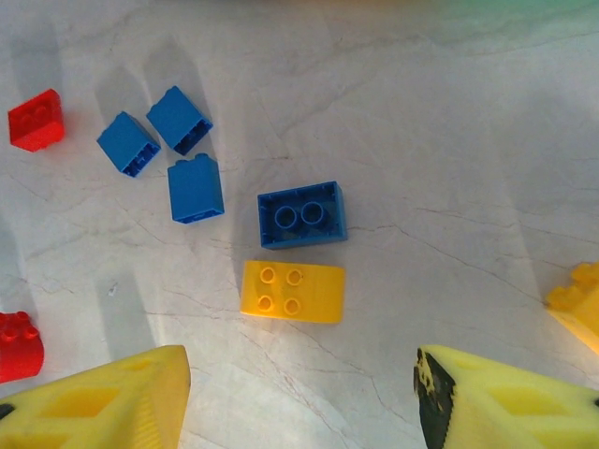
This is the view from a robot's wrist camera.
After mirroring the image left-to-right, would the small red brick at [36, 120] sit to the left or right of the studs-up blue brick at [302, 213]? right
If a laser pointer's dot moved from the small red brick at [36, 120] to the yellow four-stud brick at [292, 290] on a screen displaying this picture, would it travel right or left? right
